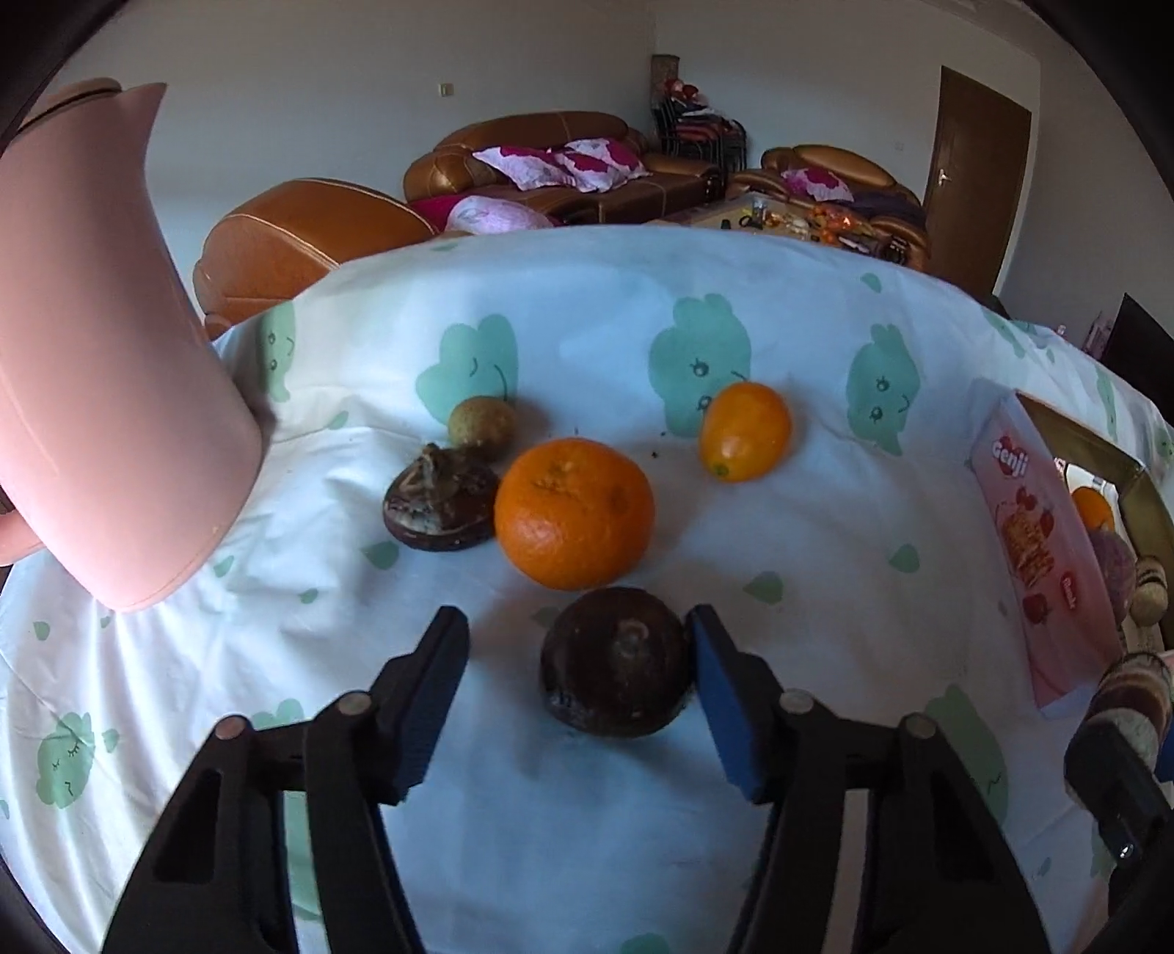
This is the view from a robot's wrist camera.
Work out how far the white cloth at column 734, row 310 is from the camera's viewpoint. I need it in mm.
163 millimetres from the camera.
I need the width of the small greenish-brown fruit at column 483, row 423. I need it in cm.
Just about 2.5 centimetres.
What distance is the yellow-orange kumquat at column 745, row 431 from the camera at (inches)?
Roughly 5.8 inches.
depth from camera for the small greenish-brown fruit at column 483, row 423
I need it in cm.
About 16.1 centimetres.
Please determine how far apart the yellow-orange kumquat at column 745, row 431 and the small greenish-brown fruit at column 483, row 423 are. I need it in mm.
94 millimetres
